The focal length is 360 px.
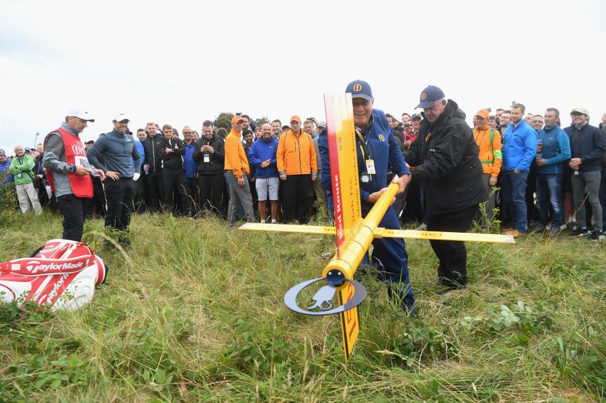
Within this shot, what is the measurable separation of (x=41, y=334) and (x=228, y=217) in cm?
428

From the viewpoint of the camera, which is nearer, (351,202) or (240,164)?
(351,202)

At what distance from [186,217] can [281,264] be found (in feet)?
10.6

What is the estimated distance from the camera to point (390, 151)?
11.4ft

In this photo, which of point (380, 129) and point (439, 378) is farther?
point (380, 129)

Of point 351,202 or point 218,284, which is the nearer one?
point 351,202

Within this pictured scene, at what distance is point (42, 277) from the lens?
10.8ft

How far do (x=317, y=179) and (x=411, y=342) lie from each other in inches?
225

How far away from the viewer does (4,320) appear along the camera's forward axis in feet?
9.34

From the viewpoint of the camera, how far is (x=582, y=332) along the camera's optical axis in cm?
253

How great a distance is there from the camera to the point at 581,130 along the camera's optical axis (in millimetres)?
6301

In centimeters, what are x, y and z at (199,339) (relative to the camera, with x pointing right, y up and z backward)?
(-77, -102, -267)

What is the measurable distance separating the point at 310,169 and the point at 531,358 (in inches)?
220

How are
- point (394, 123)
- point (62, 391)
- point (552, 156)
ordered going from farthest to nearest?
1. point (394, 123)
2. point (552, 156)
3. point (62, 391)

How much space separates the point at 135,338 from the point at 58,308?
1.08 meters

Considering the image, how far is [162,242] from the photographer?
499 centimetres

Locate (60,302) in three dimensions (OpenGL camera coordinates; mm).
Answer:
(-2156, -897, -3201)

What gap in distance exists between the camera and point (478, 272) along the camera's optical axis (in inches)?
165

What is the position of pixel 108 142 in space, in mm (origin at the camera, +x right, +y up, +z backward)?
(-2826, 861, -5230)

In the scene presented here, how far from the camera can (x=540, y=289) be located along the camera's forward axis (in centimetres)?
378

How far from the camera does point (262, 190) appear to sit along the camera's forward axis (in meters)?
7.61

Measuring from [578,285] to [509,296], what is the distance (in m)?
0.77

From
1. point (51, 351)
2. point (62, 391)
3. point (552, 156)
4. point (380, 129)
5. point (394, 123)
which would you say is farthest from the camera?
point (394, 123)
